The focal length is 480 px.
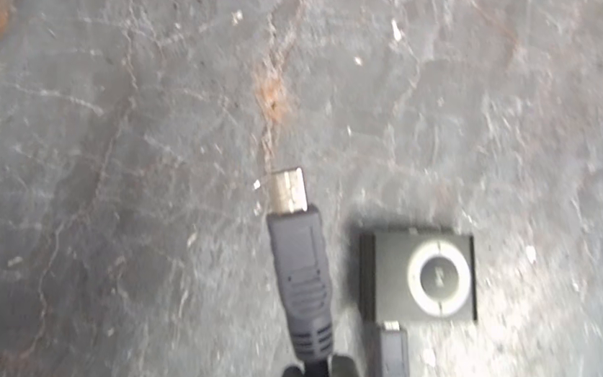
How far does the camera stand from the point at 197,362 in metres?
0.171

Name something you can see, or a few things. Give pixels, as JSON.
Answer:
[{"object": "cable", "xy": [297, 280]}]

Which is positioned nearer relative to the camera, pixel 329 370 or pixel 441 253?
pixel 329 370

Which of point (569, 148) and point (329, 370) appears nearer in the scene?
point (329, 370)

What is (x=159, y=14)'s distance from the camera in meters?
0.173

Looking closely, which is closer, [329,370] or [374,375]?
[329,370]

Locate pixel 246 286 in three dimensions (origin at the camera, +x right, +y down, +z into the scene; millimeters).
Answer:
(-19, 30, 174)

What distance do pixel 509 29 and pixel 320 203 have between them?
0.103 meters

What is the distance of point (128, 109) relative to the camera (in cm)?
17.1

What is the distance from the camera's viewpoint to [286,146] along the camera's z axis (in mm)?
177

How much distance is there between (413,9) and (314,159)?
0.070 meters

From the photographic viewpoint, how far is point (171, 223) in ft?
0.562

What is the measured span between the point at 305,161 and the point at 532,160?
0.295ft

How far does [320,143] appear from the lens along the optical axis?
0.179 metres

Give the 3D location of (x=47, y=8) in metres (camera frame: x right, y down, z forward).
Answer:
(-0.091, -0.061, 0.169)

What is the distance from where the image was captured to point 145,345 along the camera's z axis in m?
0.169

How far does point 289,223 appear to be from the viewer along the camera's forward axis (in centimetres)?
9.3

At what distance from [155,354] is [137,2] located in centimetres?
11.5
